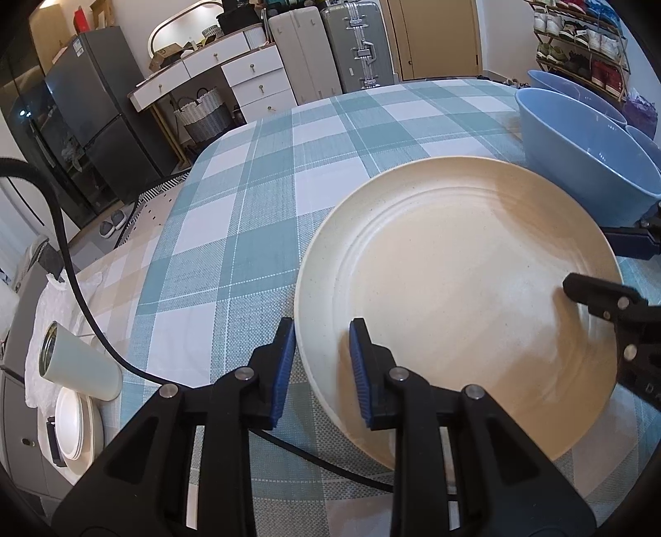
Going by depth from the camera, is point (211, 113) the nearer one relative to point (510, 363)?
no

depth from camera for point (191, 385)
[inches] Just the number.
7.0

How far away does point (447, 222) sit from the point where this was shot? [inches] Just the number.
7.5

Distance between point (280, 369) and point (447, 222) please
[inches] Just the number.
6.8

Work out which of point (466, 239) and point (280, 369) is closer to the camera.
point (280, 369)

